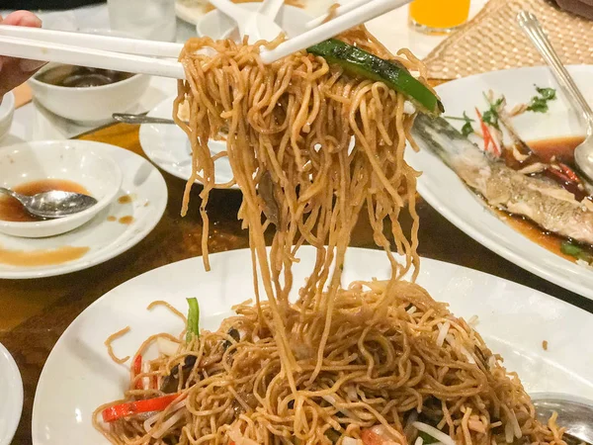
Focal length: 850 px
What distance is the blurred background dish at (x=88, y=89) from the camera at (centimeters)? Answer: roughly 77.0 centimeters
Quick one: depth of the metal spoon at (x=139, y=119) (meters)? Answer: roughly 0.765 meters
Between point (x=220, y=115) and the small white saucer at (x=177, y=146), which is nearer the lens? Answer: point (x=220, y=115)
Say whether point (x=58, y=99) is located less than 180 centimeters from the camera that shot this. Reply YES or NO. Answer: YES
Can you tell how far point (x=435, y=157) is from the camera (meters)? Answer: roughly 0.740 meters
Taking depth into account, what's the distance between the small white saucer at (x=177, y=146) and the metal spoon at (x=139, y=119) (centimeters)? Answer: roughly 4.2 centimeters
